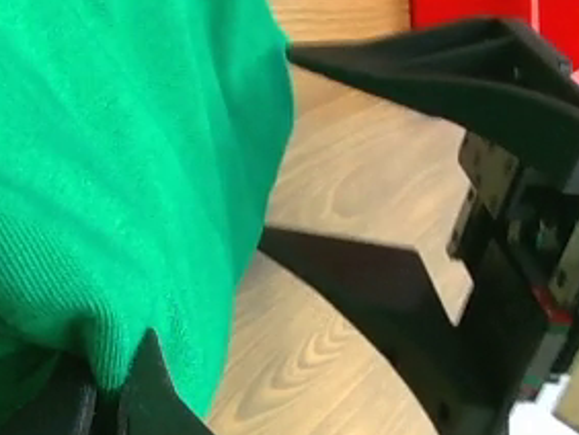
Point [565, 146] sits 245 mm from the camera.
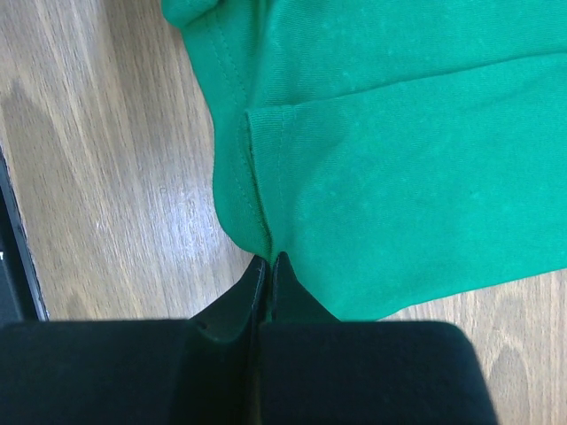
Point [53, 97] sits 162 mm from the camera.
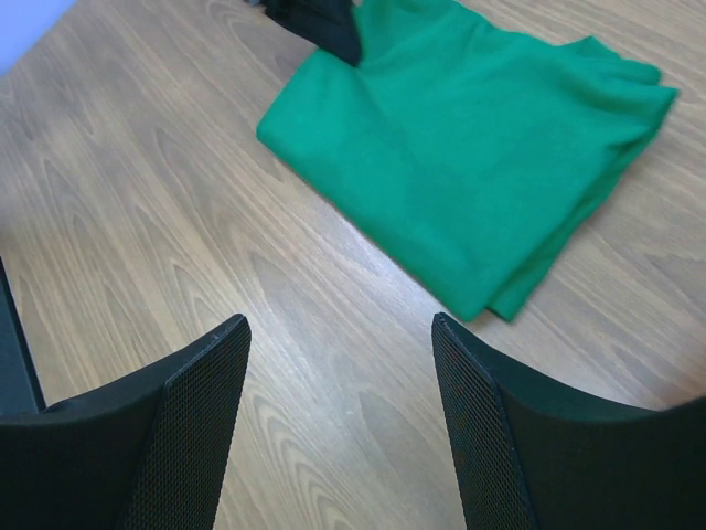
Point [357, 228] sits 353 mm from the camera.
